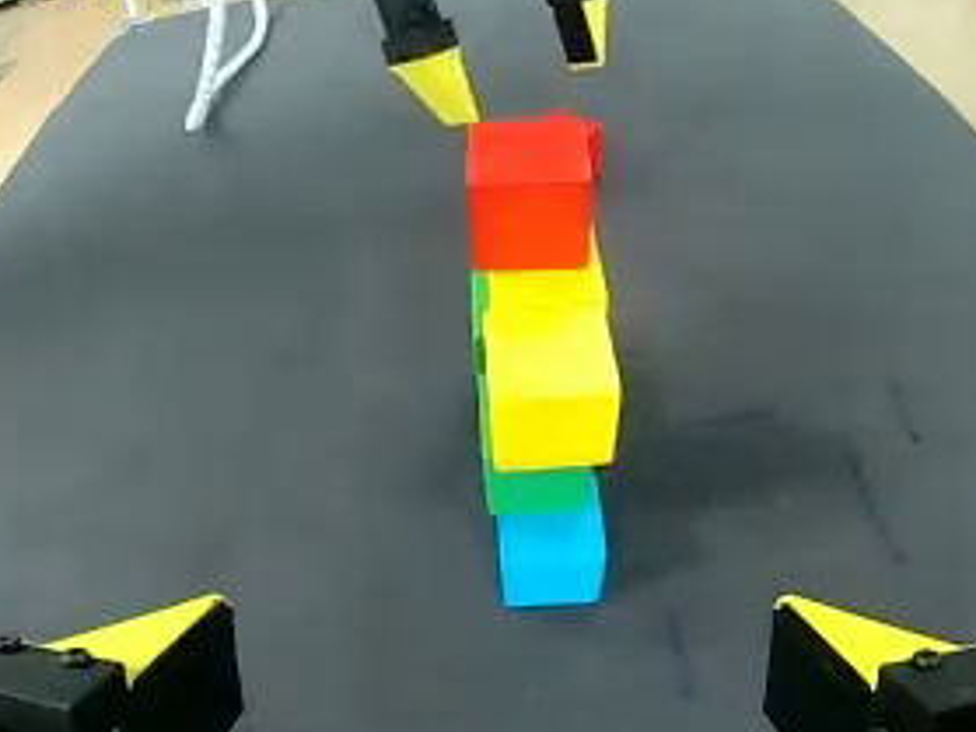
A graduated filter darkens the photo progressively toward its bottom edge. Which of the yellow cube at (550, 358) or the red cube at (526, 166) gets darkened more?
the yellow cube
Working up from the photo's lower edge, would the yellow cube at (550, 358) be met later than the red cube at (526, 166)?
no
